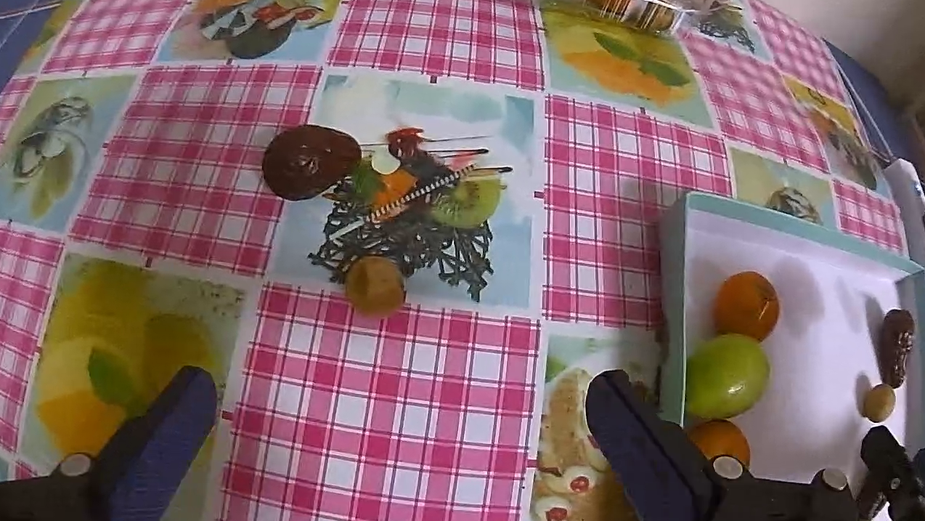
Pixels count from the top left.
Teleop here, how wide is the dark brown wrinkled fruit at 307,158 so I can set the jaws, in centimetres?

4.2

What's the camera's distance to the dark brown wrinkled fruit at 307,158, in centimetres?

18.7

